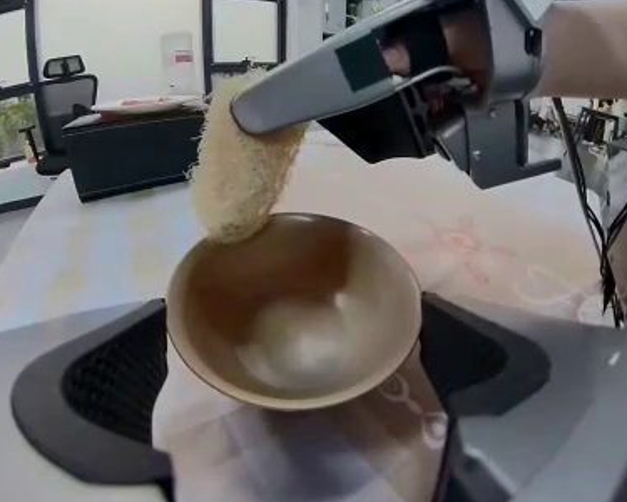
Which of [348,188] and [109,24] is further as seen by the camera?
[109,24]

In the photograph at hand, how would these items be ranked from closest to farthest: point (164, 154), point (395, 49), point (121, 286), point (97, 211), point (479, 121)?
point (395, 49), point (479, 121), point (121, 286), point (97, 211), point (164, 154)

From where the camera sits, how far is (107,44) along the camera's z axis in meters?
1.352

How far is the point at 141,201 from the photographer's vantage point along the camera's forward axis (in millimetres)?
262

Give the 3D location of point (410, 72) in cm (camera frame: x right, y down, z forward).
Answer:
(5.0, -8.4, 9.8)

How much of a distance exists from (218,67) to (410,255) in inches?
113.78

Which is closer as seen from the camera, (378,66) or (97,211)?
(378,66)

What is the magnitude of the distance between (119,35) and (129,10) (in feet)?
0.891

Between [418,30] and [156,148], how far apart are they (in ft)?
1.022

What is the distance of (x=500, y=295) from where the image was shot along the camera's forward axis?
0.180 m

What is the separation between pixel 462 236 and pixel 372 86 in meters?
0.199

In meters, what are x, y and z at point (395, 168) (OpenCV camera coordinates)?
(0.139, -0.133, 0.394)

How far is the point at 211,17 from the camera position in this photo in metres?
1.694

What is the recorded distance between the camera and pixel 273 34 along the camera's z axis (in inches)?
85.16

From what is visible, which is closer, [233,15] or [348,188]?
[348,188]

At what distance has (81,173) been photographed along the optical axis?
220mm

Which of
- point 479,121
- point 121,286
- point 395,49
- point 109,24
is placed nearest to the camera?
point 395,49

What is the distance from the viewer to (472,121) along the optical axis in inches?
4.43

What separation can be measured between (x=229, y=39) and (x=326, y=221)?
2.977m

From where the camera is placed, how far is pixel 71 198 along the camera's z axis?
247mm

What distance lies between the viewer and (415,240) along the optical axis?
0.773 ft

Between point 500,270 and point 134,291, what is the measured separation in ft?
0.977

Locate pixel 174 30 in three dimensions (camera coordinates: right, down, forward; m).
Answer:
(-1.377, -2.077, 1.604)
